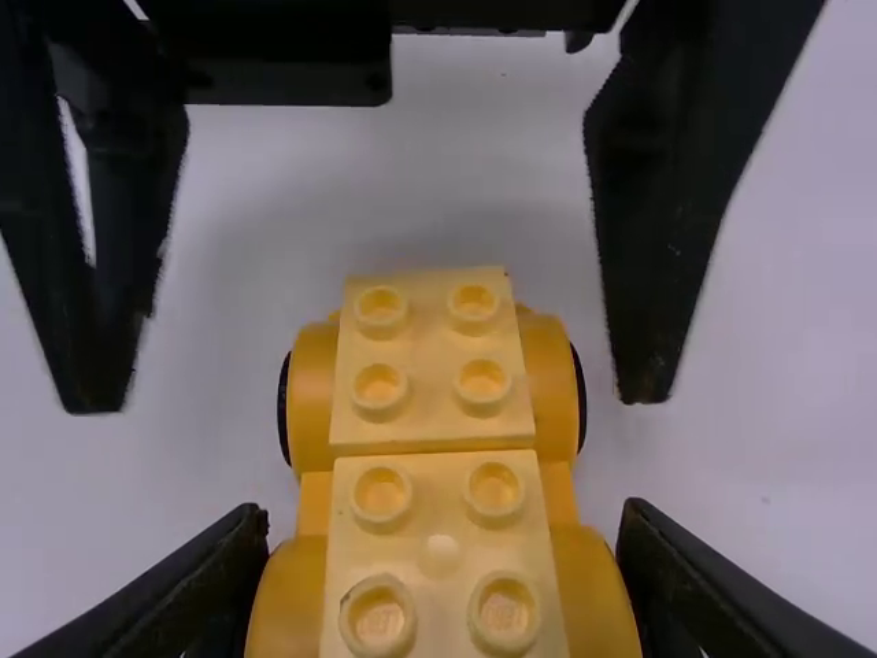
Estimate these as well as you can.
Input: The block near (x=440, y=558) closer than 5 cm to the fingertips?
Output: Yes
